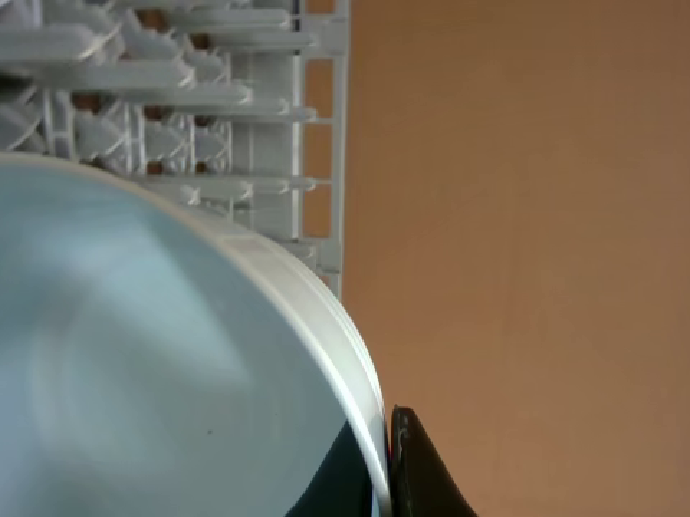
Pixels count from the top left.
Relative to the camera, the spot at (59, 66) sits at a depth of 21.9 centimetres.
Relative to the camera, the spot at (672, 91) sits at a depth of 44.2 centimetres.
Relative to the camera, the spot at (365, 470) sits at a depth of 6.7 centimetres.
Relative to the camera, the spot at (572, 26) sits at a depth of 45.2 centimetres.
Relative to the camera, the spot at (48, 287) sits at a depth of 11.9 centimetres.
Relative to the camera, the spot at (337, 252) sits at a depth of 43.3 centimetres.
